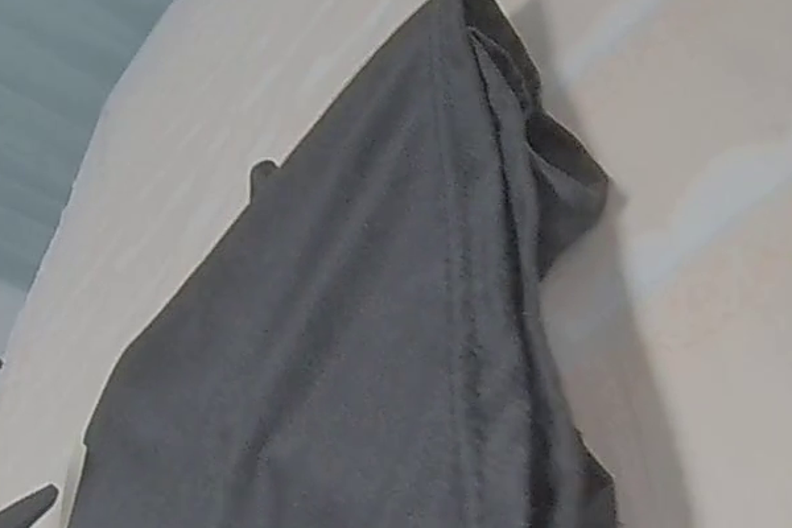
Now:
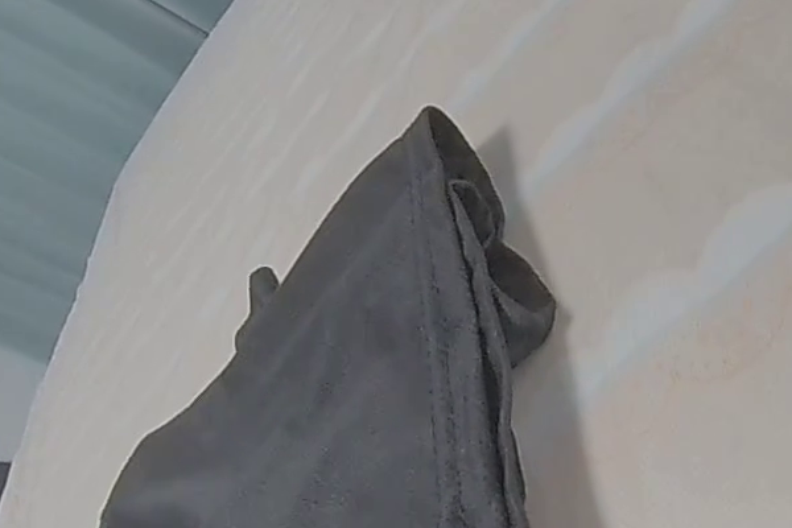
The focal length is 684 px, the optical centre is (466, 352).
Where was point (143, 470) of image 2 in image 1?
[130, 380]
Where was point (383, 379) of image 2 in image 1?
[407, 261]
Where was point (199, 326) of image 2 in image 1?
[191, 233]
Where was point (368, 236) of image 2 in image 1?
[393, 110]
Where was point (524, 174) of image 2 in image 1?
[568, 51]
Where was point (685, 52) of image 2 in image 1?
out of view
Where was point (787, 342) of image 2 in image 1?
out of view
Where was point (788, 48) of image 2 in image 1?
out of view
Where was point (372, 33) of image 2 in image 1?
out of view
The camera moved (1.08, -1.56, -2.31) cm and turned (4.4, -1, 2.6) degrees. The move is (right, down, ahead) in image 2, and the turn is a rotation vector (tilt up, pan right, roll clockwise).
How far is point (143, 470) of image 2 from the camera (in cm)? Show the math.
Same point in image 1: (130, 380)
Lens distortion: too large to triangulate
Depth by eye: about 31.6 cm
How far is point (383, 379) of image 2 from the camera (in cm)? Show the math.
Same point in image 1: (407, 261)
Lens distortion: small
Corrected for the turn = (407, 261) rotated by (-4.4, 1, -2.6) degrees = (417, 317)
Parallax in y = 317 - 379 = -62 px
Pixels from centre = 317 - 352 = -35 px
Depth = (focal length * move down - pixels from centre * move ahead) / parallax = (684 * (-1.56) - (-35) * (-2.31)) / (-62) = (-1067.04 - 80.85) / (-62) = -1147.89 / (-62) = 18.5 cm
